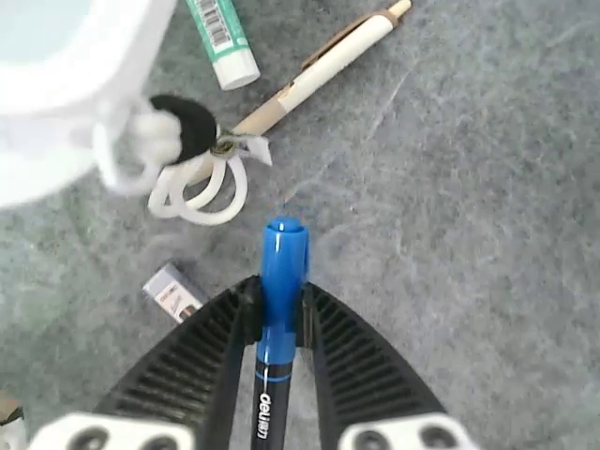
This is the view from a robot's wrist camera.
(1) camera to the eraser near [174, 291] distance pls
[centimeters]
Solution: 22.4 cm
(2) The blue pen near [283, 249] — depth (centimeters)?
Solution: 12.7 cm
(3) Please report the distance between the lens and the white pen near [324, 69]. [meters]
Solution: 0.202 m
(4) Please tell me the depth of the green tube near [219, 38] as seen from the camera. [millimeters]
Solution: 197 mm
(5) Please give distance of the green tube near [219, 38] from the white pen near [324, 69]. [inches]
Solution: 2.0 in
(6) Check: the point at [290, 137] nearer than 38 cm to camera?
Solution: Yes
